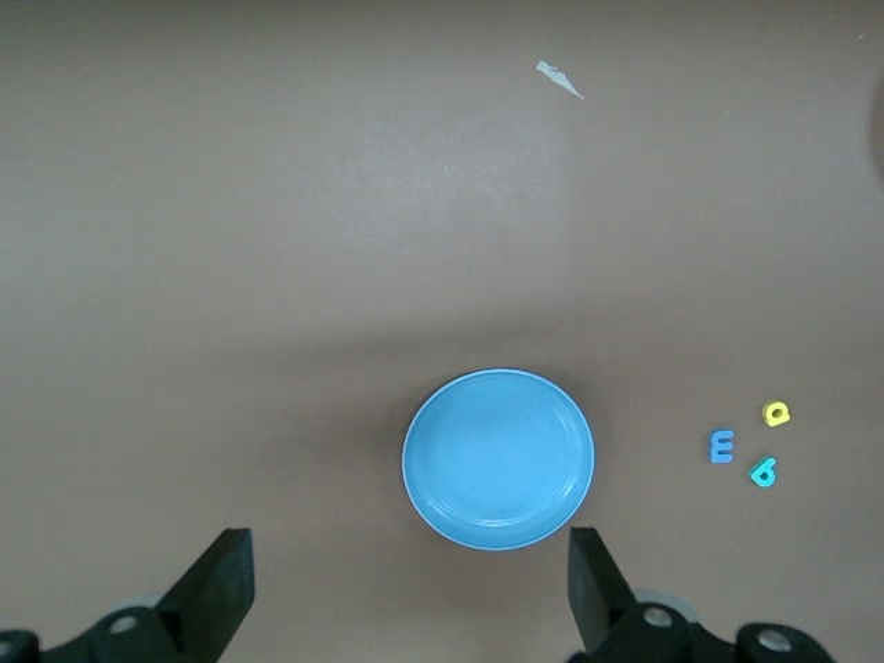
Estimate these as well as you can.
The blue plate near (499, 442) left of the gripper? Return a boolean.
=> false
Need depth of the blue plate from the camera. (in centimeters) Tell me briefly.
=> Close to 56.5 centimeters.
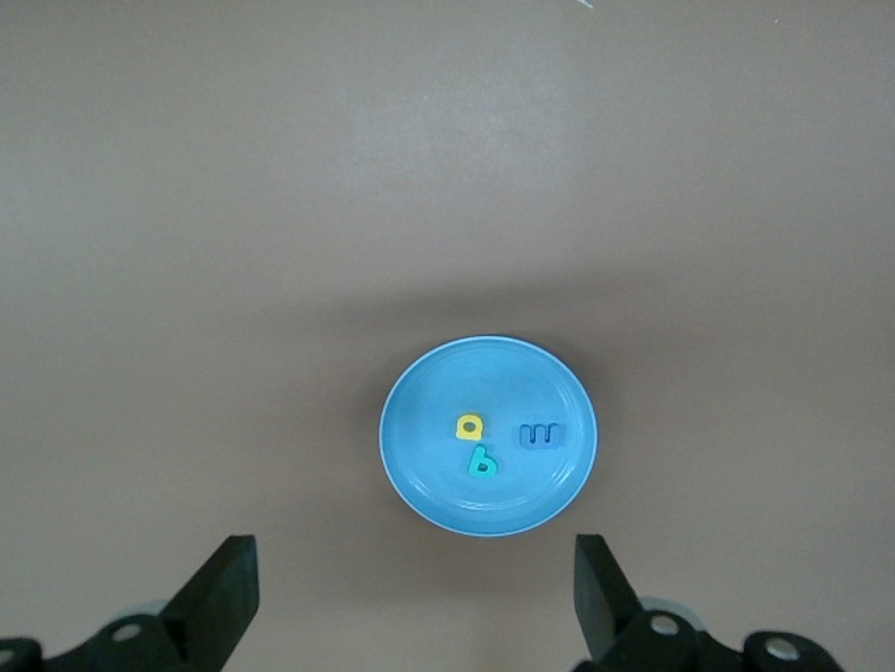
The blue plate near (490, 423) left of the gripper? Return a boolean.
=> false
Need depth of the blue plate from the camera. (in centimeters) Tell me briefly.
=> Close to 50.8 centimeters.
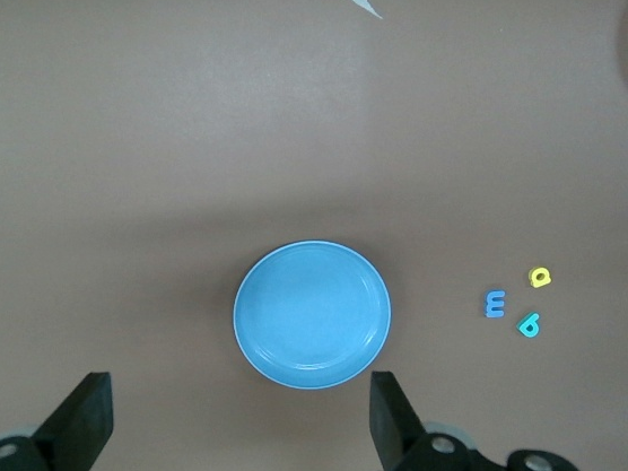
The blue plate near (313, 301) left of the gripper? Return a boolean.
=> false
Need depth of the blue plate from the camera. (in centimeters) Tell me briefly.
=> Close to 56.4 centimeters.
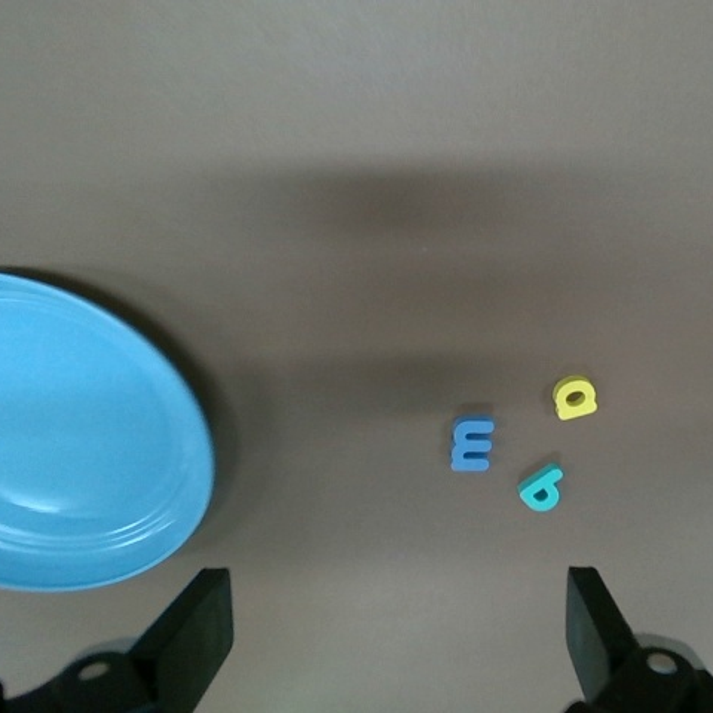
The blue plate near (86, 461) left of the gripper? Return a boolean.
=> true
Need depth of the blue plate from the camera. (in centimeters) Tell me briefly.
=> Close to 32.8 centimeters.
